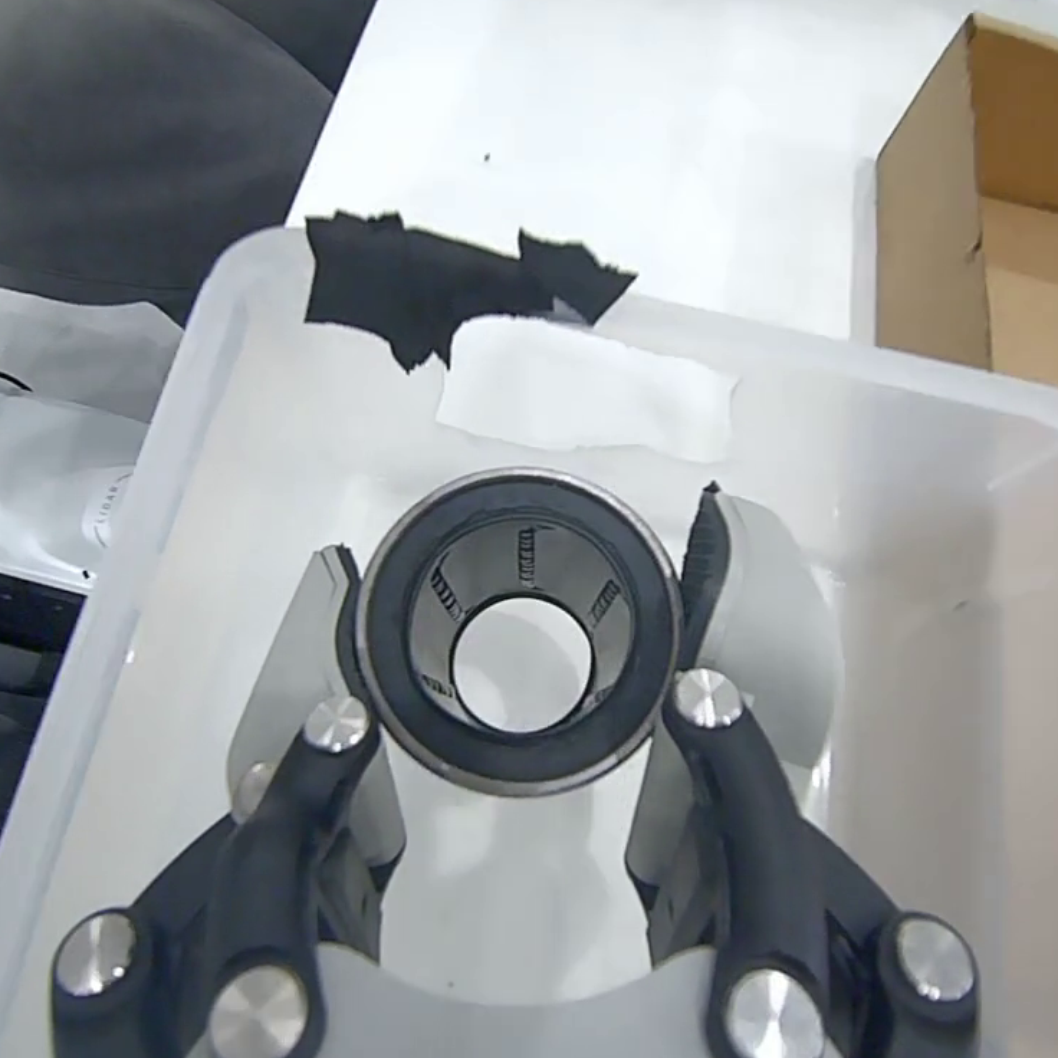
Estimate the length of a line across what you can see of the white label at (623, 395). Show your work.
Physical size ≈ 7.1 cm
Opposite edges: (445, 372), (730, 409)
Size in pixels = √((730 − 445)² + (409 − 372)²) = 287 px
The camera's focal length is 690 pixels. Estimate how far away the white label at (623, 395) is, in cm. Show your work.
Depth = focal length × physical size / size in pixels = 690 × 7.1 / 287 = 17.1 cm
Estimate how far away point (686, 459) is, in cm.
19.1
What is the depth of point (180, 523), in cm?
12.9
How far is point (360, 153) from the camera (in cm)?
27.5
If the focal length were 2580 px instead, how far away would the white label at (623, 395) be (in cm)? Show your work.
Depth = focal length × physical size / size in pixels = 2580 × 7.1 / 287 = 63.8 cm
